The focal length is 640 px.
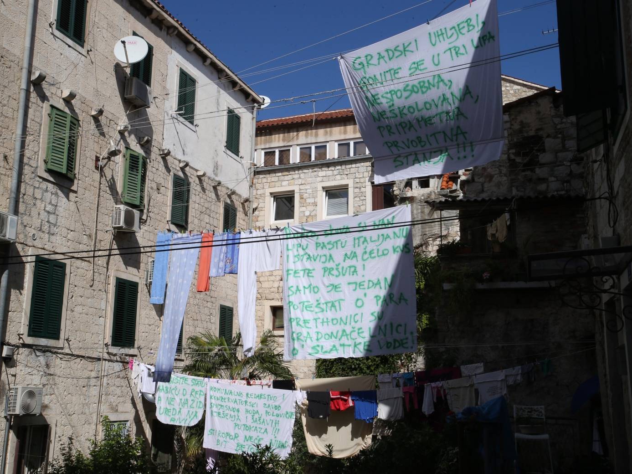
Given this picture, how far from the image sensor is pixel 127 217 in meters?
14.5

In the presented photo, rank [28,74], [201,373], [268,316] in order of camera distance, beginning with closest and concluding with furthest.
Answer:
[28,74] → [201,373] → [268,316]

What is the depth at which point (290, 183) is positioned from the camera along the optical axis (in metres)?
21.4

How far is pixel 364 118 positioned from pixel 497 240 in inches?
298

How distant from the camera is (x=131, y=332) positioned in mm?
15033

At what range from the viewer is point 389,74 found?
29.3ft

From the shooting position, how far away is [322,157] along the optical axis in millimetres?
22900

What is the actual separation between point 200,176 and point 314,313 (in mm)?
9042

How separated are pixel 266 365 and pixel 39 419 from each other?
577cm

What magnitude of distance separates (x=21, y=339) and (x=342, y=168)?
1179 cm

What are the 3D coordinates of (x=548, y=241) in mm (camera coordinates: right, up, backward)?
(5495, -113, -15317)

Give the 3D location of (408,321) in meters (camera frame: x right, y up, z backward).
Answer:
(1.37, -1.25, -9.62)

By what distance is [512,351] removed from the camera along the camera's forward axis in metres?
14.8

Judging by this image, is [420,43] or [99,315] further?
[99,315]

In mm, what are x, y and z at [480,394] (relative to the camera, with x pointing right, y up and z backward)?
(3515, -3375, -13879)

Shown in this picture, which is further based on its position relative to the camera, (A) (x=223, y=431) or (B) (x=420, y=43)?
(A) (x=223, y=431)

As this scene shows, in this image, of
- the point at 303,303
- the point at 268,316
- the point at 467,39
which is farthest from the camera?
the point at 268,316

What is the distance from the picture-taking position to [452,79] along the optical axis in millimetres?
8475

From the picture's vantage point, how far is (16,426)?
1180 cm

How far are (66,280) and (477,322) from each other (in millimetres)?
9241

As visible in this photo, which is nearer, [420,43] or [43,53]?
[420,43]

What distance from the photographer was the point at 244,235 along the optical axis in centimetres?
1165

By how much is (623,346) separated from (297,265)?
4.90 m
